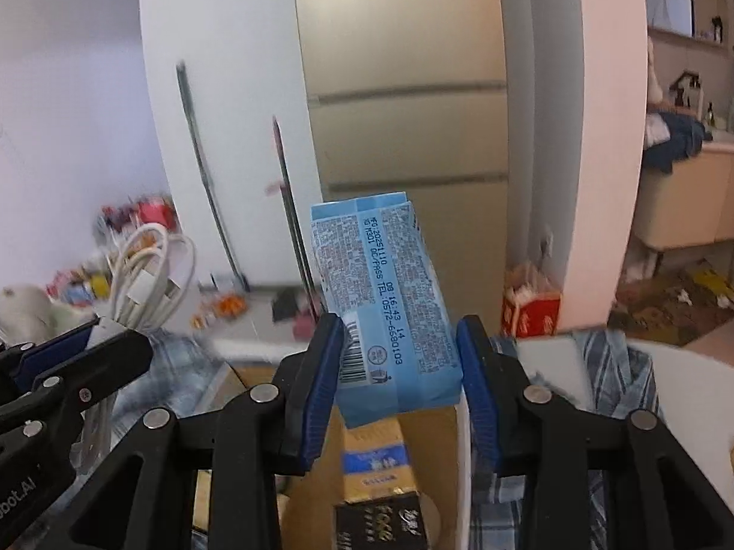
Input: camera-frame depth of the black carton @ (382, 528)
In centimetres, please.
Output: 19.0cm
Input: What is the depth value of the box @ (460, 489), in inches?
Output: 9.1in
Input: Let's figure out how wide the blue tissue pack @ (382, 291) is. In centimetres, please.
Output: 3.4cm
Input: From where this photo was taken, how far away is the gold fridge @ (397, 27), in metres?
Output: 0.814m
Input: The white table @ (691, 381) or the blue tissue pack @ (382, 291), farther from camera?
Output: The white table
